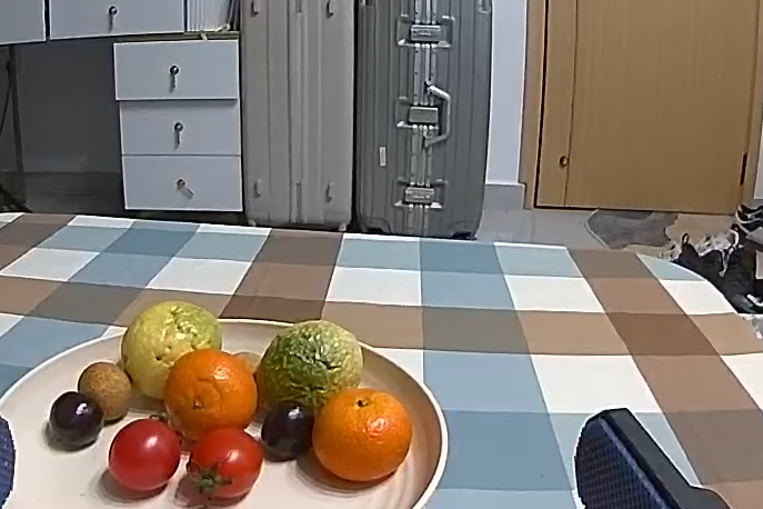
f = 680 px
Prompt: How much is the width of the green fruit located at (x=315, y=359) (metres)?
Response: About 0.044 metres.

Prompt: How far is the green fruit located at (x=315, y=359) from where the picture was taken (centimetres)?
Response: About 30.0 centimetres.

